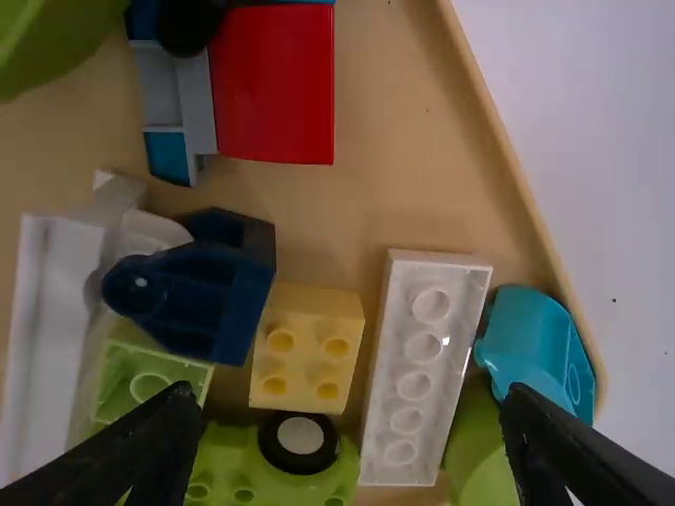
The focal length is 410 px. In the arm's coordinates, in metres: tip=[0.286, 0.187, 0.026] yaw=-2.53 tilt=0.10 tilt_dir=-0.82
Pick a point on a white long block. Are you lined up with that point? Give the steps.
White long block: at (422, 364)
Spot straight below the gripper: (349, 328)
Offset right in the picture: about 0.025 m
Offset up in the picture: about -0.021 m
Picture right, in the arm's axes = (cos(yaw), sin(yaw)) = (cos(-2.53), sin(-2.53)) = (-0.819, -0.574)
Picture up, in the arm's axes = (-sin(yaw), cos(yaw)) = (0.574, -0.819)
Move = offset right * picture right + offset up * picture up = 0.025 * (-0.819, -0.574) + (-0.021) * (0.574, -0.819) = (-0.033, 0.003) m
New position = tip + move = (0.286, 0.187) + (-0.033, 0.003) = (0.253, 0.190) m
Length of the move = sqrt((-0.033)^2 + 0.003^2) = 0.033 m
Lined up (within 0.02 m)? 0.033 >= 0.02, so no
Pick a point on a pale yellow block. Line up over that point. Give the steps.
Pale yellow block: at (306, 348)
Spot straight below the gripper: (349, 328)
Offset right in the picture: about -0.013 m
Offset up in the picture: about -0.007 m
Picture right, in the arm's axes = (cos(yaw), sin(yaw)) = (cos(-2.53), sin(-2.53)) = (-0.819, -0.574)
Picture up, in the arm's axes = (-sin(yaw), cos(yaw)) = (0.574, -0.819)
Move = offset right * picture right + offset up * picture up = -0.013 * (-0.819, -0.574) + (-0.007) * (0.574, -0.819) = (0.007, 0.013) m
New position = tip + move = (0.286, 0.187) + (0.007, 0.013) = (0.293, 0.200) m
Length of the move = sqrt(0.007^2 + 0.013^2) = 0.015 m
Already lined up (within 0.02 m)? 0.015 < 0.02, so yes
